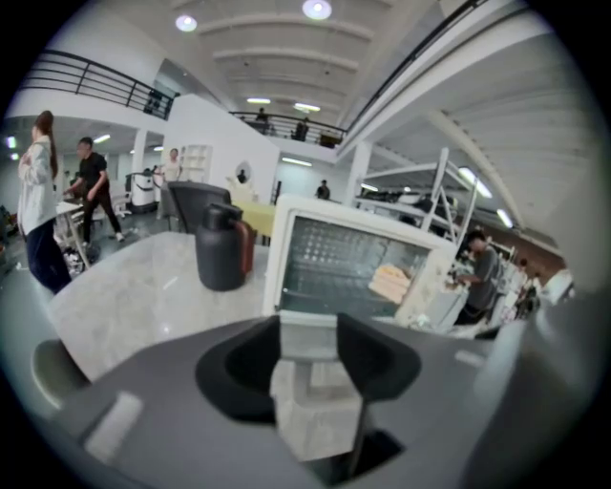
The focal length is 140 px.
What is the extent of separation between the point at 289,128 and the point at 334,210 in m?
6.09

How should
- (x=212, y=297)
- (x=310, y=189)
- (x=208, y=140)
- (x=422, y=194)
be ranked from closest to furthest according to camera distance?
(x=212, y=297) → (x=422, y=194) → (x=208, y=140) → (x=310, y=189)

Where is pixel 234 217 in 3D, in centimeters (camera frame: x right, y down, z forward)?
(-15.8, -6.2, 29.3)

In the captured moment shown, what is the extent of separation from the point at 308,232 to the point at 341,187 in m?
5.67

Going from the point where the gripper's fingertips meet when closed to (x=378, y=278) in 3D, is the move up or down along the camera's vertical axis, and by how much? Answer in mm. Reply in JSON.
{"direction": "down", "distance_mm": 31}

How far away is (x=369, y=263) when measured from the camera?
0.50 metres

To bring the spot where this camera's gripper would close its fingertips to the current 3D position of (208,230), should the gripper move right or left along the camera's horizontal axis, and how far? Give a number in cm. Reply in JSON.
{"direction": "left", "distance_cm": 22.3}

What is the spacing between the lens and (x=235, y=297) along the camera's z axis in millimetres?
336

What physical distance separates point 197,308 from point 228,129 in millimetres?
4346

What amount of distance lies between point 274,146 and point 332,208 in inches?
154.30

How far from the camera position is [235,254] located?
12.31 inches

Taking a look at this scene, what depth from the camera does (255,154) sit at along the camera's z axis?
314.7 centimetres

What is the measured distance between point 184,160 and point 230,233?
457.2 centimetres

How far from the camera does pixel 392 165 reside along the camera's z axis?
3299 mm

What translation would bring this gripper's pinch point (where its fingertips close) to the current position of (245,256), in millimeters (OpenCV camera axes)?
(-133, -30, 175)

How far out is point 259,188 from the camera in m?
3.44

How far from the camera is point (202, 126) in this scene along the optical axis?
261.7cm

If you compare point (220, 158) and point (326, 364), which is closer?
point (326, 364)

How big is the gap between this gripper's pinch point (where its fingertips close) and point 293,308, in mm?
236

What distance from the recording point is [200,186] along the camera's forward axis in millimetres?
615

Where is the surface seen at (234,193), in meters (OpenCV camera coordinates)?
(-1.748, -1.266, 3.178)

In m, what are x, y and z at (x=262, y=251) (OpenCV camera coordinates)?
(-0.198, 0.029, 0.628)

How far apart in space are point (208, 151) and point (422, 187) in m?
4.60

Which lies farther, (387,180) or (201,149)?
(201,149)

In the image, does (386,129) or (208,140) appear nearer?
(386,129)

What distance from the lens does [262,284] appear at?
1.368 ft

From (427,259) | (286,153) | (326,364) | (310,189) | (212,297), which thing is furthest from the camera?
(310,189)
